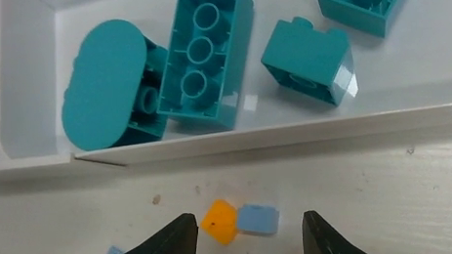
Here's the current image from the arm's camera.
| width (the orange brick at 218,224) | 1.7 cm |
| camera-nearest of the tiny light blue brick at 307,60 and the light blue lego at 200,89 | The tiny light blue brick |
